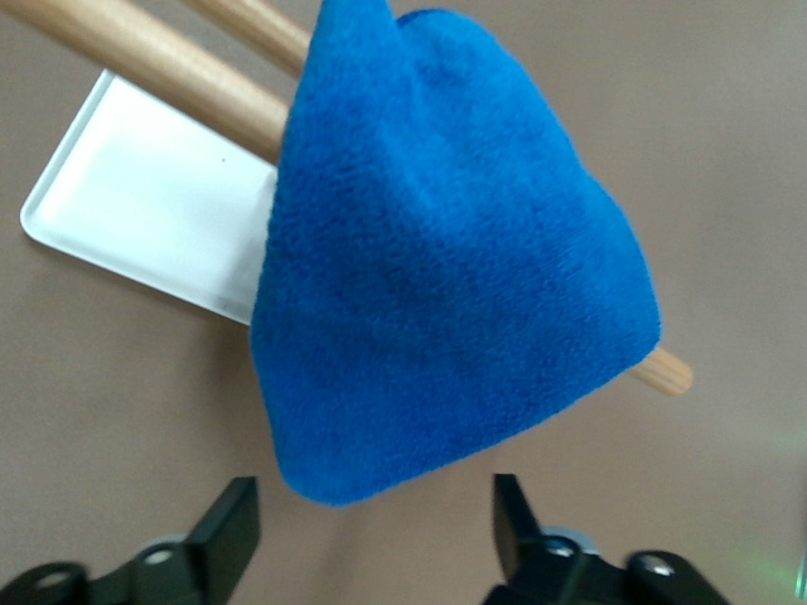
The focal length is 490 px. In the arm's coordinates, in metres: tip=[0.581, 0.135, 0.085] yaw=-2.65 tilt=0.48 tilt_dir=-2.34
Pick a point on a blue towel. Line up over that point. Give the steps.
Blue towel: pixel (455, 280)
Going straight down, the gripper lands at: (376, 492)
Gap right in the image ≈ 0.004 m
Gap up in the image ≈ 0.067 m
Image right, in the arm's axes = (cos(yaw), sin(yaw)) = (cos(-2.65), sin(-2.65)) = (-0.882, -0.472)
Image up, in the arm's axes = (-sin(yaw), cos(yaw)) = (0.472, -0.882)
Move = gap right × image right + gap up × image up = 0.004 × (-0.882, -0.472) + 0.067 × (0.472, -0.882) = (0.028, -0.061) m
Target = tip + move = (0.581, 0.135) + (0.028, -0.061) = (0.609, 0.074) m
Length of the move = √(0.028² + (-0.061)²) = 0.067 m
Lined up already (within 0.02 m)? 0.067 ≥ 0.02, so no
